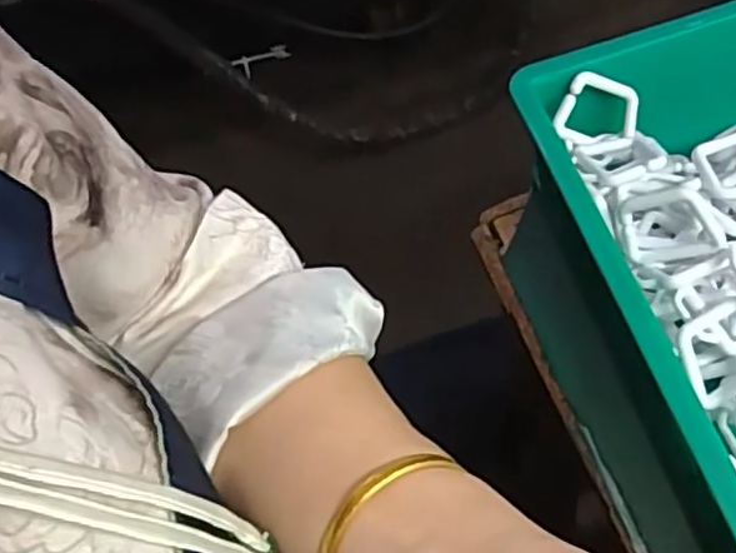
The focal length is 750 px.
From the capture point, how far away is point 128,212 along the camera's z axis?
0.951 ft

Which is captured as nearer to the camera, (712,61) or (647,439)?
(647,439)

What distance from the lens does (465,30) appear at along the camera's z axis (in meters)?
1.948

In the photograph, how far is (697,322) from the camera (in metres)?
0.346

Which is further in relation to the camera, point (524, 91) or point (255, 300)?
point (524, 91)

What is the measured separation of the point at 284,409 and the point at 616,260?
6.79 inches

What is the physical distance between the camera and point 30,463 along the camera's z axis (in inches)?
7.47

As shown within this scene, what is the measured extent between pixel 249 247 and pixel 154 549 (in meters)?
0.157

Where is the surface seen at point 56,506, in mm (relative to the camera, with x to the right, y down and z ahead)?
(-67, 51, 191)

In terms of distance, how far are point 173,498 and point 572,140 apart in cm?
31.0

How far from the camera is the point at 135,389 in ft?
0.788

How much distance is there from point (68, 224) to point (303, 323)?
0.091 m

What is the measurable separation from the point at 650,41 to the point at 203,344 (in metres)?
0.316

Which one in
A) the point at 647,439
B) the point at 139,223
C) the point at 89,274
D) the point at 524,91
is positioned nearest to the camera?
the point at 89,274

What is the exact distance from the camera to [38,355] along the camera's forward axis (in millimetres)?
210

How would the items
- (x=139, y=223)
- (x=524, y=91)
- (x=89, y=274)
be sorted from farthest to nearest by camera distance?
(x=524, y=91), (x=139, y=223), (x=89, y=274)

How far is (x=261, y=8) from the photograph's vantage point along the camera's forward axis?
1641mm

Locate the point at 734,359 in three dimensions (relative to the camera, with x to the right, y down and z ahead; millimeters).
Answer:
(186, 43, 353)

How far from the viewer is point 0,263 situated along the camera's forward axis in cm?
21.7

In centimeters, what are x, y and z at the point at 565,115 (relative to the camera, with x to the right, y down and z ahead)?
(12.0, -9.8, 43.7)

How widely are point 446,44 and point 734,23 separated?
5.013 feet

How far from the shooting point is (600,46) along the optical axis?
0.435 metres

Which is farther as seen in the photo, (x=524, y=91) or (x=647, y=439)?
(x=524, y=91)
